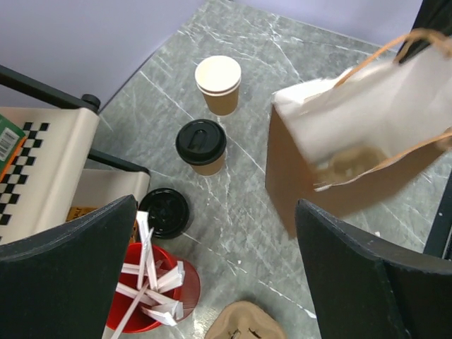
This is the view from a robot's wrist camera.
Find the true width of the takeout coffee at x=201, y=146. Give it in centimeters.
8.5 cm or so.
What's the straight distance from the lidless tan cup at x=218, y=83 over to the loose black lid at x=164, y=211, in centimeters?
Straight line: 25.7 cm.
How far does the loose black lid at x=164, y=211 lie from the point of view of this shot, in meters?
0.507 m.
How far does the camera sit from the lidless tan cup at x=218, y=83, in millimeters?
That's 515 mm.
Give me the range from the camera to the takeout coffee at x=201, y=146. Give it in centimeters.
It's roughly 46.4 cm from the lens.
